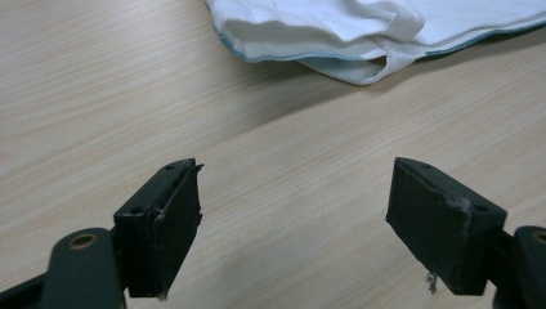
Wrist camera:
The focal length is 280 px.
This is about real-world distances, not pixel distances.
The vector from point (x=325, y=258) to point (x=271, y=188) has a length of 4.3 cm.
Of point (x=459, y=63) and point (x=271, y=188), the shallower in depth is point (x=271, y=188).
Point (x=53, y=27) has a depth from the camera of 22.8 cm.
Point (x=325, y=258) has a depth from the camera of 12.9 cm.
